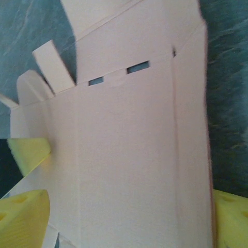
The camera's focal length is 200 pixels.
> What is the projected distance from the fingertips to the paper box seen at (131,155) along the approach direction? Roughly is fine.
0.05 m
> Is the robot's tool lined up with the paper box seen at (131,155), allowing 0.02 m of error?
Yes
